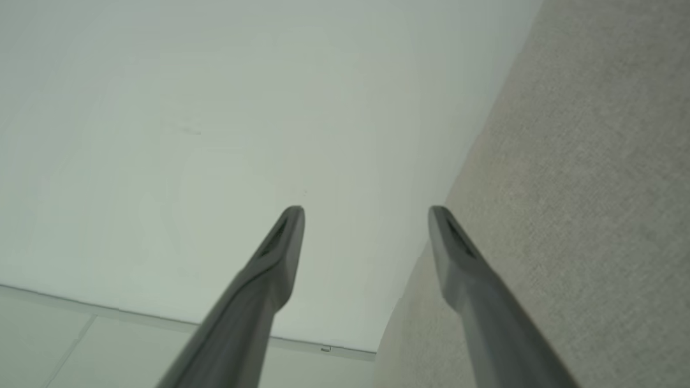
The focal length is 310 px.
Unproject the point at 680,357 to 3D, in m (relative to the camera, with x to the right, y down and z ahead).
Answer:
(0.149, 0.073, 0.121)

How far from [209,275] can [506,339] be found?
1037 mm

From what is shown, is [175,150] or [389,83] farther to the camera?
[175,150]

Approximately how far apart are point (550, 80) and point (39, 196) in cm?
118.1

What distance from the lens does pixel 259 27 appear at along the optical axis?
0.553 metres

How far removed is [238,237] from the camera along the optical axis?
86.0cm

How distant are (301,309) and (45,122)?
2.684 ft

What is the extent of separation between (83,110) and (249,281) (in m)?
0.847

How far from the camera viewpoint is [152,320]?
104.9cm

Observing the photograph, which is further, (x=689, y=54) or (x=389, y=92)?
(x=389, y=92)

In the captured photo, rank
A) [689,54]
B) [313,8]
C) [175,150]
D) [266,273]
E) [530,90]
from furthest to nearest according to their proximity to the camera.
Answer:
[175,150] → [313,8] → [530,90] → [689,54] → [266,273]

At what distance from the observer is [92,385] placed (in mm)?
852

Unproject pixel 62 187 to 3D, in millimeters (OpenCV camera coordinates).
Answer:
(-742, -16, 831)

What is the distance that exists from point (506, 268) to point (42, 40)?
0.894 meters

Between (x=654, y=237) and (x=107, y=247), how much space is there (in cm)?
119.9

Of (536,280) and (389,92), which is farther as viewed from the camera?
(389,92)

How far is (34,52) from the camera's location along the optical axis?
2.053 feet

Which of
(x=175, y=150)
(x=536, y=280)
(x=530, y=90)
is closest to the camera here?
(x=536, y=280)

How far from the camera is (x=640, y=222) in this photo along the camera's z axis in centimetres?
15.2

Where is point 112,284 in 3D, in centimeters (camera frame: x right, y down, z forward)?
(-77.9, 30.3, 105.9)

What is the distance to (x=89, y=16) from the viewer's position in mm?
578

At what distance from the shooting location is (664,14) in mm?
159

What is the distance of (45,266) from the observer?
103.3cm
